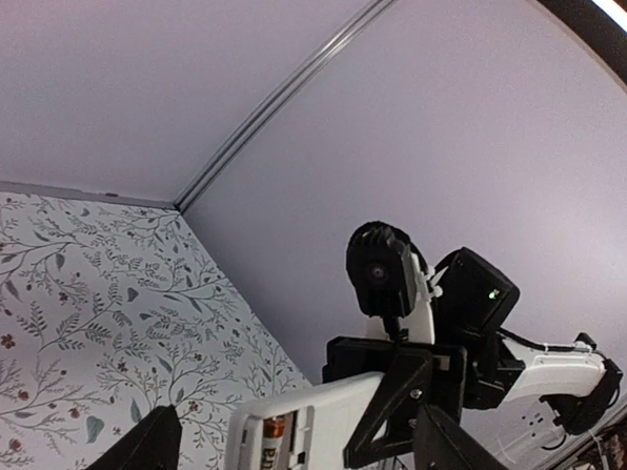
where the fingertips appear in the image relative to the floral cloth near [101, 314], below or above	below
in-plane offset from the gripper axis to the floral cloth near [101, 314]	left by 9.9 in, then down by 6.6 in
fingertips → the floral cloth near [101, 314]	16.0 in
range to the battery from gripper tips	0.8 in
